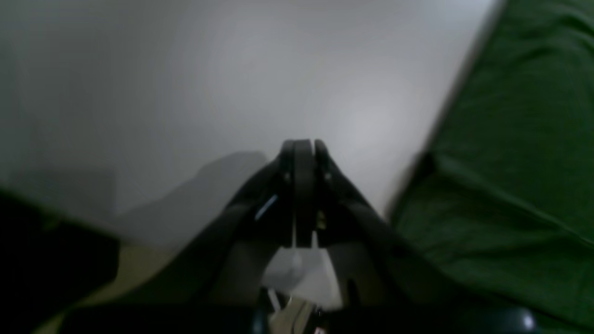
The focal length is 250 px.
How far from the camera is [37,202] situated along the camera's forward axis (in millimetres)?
124

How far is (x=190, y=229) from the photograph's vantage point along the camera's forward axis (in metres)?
0.139

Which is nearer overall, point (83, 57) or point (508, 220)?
point (83, 57)

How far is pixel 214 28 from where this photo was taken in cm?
13.9

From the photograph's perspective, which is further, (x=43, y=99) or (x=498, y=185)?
(x=498, y=185)

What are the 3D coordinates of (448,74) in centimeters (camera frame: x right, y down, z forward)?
(9.4, -6.1, 16.0)

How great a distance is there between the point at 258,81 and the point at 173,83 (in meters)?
0.046

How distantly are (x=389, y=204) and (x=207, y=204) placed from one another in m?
0.109

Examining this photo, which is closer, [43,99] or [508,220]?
[43,99]

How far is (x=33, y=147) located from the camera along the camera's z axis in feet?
0.402

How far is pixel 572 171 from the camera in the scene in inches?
7.00

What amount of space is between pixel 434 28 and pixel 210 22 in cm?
13.6

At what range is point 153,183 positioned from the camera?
13.5 centimetres

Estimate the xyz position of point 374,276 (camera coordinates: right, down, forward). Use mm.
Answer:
(18, 26, 61)

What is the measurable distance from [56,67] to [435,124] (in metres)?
0.212

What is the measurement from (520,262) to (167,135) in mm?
243

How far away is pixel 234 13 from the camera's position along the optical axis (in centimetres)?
14.1

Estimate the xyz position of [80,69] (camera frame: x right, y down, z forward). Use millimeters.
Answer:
(-112, -51, 126)

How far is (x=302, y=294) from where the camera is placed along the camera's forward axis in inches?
6.00

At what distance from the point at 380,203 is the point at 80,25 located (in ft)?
0.624

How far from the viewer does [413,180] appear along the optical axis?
0.160 meters
